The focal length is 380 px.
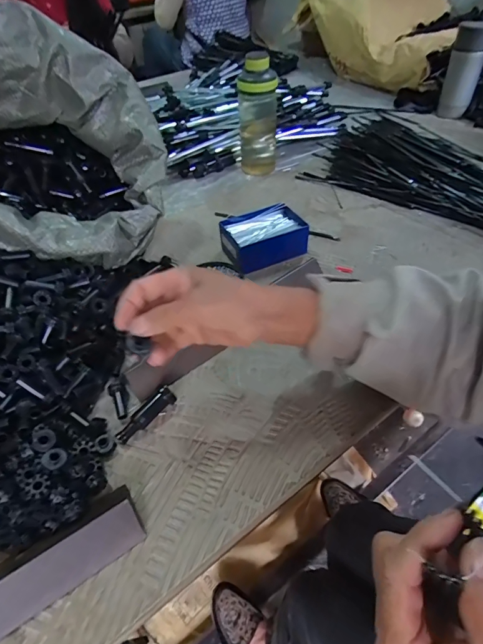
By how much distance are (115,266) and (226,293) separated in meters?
0.28

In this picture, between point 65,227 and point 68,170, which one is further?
point 68,170

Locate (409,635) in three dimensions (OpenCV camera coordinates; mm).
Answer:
(76, 143, 174)

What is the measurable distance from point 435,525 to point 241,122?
734 mm

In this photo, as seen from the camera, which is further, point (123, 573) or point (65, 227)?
point (65, 227)

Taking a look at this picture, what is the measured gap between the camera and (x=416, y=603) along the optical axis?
0.18m

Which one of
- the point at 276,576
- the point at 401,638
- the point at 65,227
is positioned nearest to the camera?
the point at 401,638

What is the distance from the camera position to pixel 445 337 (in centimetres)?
30.1

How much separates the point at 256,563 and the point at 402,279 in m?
0.82

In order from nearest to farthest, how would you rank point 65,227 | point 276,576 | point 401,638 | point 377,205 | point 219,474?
1. point 401,638
2. point 219,474
3. point 65,227
4. point 377,205
5. point 276,576

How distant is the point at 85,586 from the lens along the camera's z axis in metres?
0.29

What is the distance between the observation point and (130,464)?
35.3cm

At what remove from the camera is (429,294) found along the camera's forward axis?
31.4 centimetres

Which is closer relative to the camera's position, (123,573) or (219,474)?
(123,573)

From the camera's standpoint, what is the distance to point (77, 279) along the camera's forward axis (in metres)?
0.45

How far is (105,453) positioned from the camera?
35.8 centimetres

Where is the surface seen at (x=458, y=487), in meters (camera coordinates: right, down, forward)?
(0.631, 0.479, 1.112)

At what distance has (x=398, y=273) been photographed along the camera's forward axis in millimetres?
324

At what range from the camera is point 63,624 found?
0.893 ft

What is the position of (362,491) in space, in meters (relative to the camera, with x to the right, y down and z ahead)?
(0.294, 0.412, 0.933)

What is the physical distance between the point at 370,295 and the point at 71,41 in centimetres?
50.4

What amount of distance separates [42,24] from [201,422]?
1.728 ft

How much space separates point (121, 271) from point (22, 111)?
271 mm
